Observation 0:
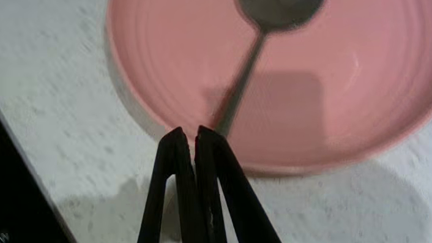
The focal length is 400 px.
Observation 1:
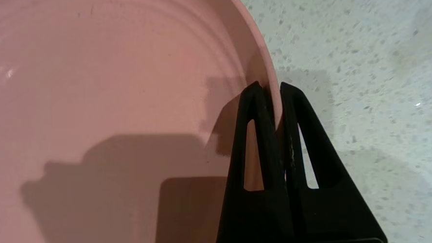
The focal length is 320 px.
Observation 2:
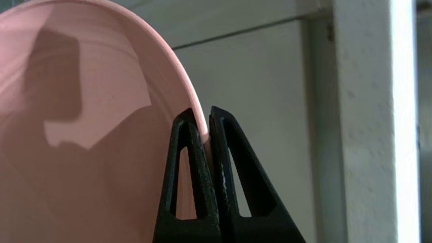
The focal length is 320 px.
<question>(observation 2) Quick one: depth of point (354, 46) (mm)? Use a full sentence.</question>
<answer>From where the picture was taken, point (354, 46) is about 256 mm away.</answer>
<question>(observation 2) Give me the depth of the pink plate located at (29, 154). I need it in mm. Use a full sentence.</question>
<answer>In camera coordinates, the pink plate located at (29, 154) has a depth of 179 mm.</answer>
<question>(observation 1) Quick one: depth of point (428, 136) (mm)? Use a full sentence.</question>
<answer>Along the camera's viewing axis, point (428, 136) is 187 mm out.</answer>
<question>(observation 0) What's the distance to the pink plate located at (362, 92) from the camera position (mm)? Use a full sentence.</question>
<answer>Relative to the camera, the pink plate located at (362, 92) sits at a depth of 242 mm.</answer>
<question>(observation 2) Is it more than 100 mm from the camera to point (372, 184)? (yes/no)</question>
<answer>yes</answer>
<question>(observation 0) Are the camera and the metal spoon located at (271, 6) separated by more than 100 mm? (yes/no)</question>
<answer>yes</answer>
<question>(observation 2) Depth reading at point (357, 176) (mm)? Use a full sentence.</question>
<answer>The distance between the camera and point (357, 176) comes out to 267 mm.</answer>
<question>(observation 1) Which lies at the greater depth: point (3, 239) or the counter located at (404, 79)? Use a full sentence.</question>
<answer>For point (3, 239) versus the counter located at (404, 79), the deeper object is the counter located at (404, 79).</answer>
